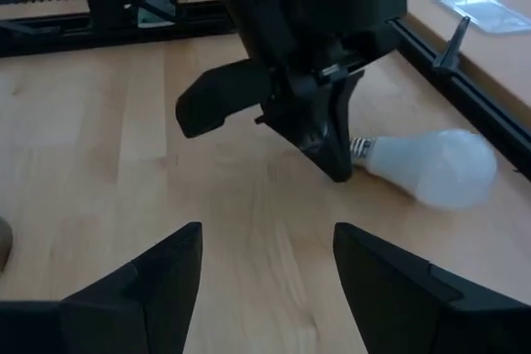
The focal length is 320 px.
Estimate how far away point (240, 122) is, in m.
0.319
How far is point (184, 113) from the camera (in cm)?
19.7
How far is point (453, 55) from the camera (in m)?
0.353
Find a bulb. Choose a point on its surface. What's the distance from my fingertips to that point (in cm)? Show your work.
Where the fingertips would meet: at (268, 233), depth ≈ 10.9 cm
Bulb: at (432, 168), depth ≈ 22.2 cm
Ahead = object depth − fingertip depth = 22.2 − 10.9 = 11.3 cm
Right of the fingertips ≈ 12.6 cm
Down from the fingertips ≈ -2.6 cm
Straight-line distance = √(ahead² + right² + down²) = √(11.3² + 12.6² + (-2.6)²) = 17.1 cm
